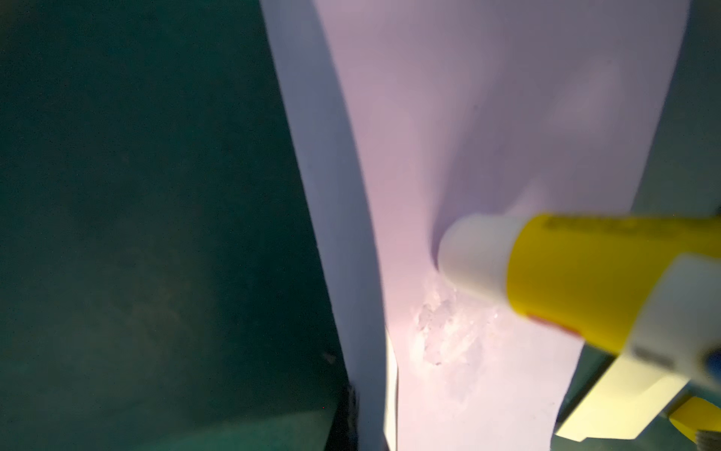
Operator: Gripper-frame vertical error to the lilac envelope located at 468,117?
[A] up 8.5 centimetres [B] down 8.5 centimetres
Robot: A
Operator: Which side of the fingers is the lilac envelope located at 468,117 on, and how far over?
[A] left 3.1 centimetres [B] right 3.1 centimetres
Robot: B
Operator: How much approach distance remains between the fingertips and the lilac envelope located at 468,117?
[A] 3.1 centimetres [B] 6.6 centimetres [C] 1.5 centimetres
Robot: C
